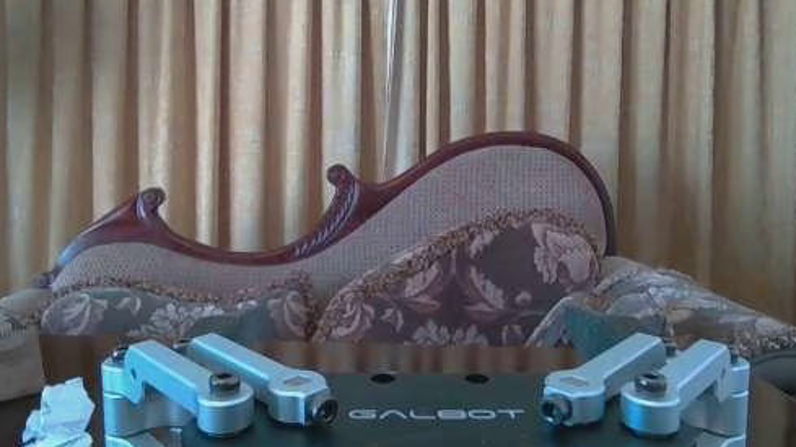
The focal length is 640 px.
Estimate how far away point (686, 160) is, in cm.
238.8
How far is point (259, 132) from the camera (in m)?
2.377
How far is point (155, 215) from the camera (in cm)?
189.0
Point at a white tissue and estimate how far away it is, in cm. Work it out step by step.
Position in the image: (56, 434)
Edges: (26, 423), (84, 426)
Size in pixels = √((84 - 26)² + (426 - 423)²) = 58 px
True size ≈ 3.7 cm
Depth = focal length × true size / size in pixels = 640 × 3.7 / 58 = 40.8 cm
